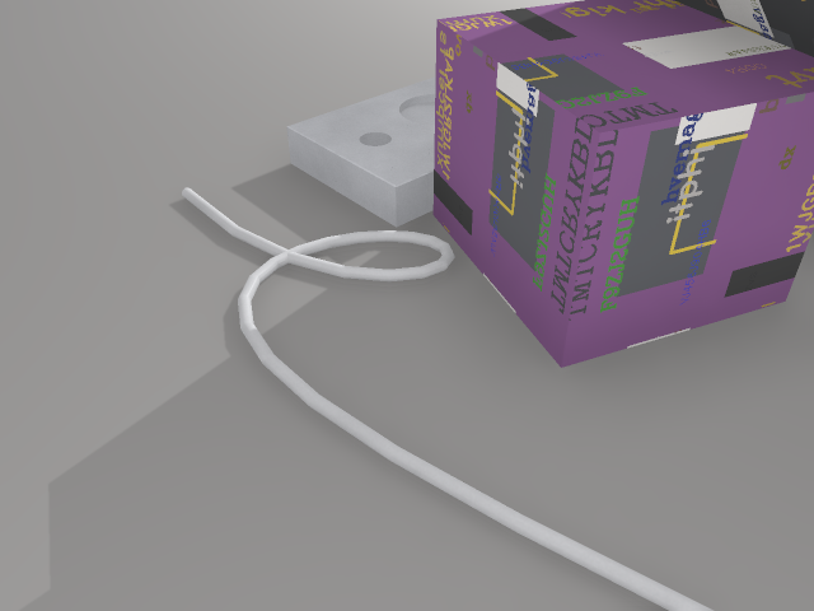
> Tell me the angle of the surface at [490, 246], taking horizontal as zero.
90 deg
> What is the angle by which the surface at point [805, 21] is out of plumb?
40 deg
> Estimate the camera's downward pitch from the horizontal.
38 deg
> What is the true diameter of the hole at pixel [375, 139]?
15 mm
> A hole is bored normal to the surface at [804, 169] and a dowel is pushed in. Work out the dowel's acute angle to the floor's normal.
90 deg
